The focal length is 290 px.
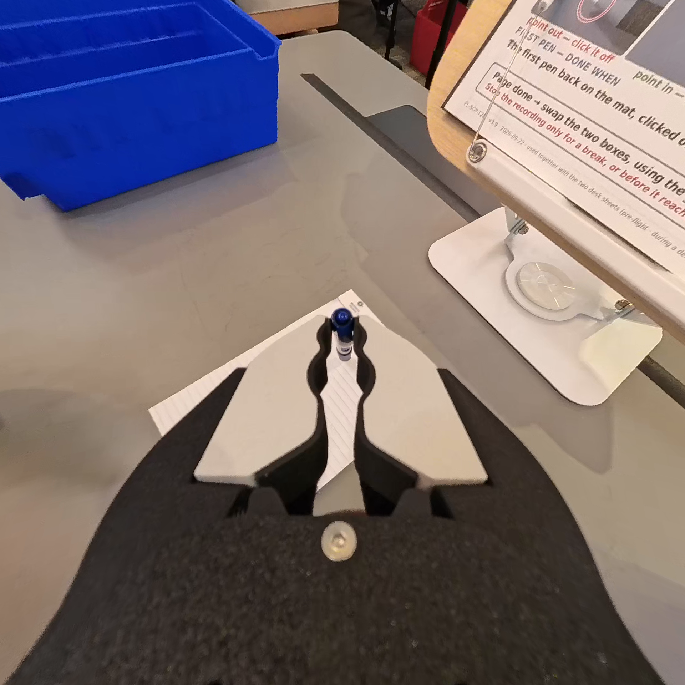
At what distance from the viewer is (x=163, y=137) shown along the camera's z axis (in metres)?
0.304

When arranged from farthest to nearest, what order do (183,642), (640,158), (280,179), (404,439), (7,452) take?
(280,179) → (7,452) → (640,158) → (404,439) → (183,642)

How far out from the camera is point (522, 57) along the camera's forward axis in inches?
7.07

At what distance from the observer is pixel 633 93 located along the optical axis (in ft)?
0.505

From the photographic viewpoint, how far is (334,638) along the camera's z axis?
0.130ft

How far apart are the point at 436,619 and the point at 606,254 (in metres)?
0.203

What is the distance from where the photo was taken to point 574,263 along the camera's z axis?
1.099 ft

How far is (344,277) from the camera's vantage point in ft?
0.996

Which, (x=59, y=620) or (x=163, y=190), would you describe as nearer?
(x=59, y=620)

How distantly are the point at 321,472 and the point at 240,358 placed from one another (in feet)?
0.638

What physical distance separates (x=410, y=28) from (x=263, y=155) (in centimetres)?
306.3

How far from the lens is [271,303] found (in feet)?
0.923

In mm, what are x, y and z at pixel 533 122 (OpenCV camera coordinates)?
(121, -139, 182)

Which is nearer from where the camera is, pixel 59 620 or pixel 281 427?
pixel 59 620

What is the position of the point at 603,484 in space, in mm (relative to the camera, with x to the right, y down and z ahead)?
(213, 116, 235)

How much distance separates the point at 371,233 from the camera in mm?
336

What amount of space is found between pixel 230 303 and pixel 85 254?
0.511ft

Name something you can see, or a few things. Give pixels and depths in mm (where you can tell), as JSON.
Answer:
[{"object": "instruction sheet board", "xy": [593, 111], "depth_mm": 165}, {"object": "notepad", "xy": [185, 404]}, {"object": "blue bin", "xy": [130, 103], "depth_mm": 265}]
